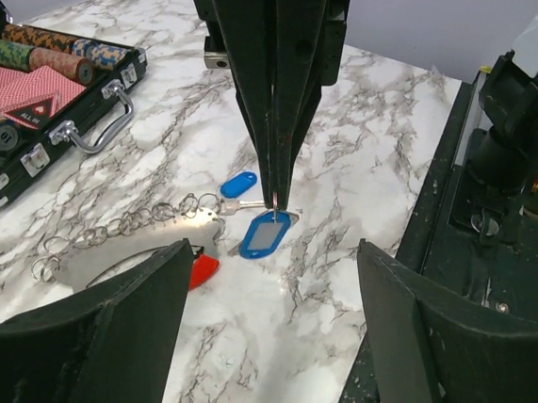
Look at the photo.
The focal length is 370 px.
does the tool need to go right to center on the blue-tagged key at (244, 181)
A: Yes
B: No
B
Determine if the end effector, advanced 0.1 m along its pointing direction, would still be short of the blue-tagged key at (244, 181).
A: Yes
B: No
A
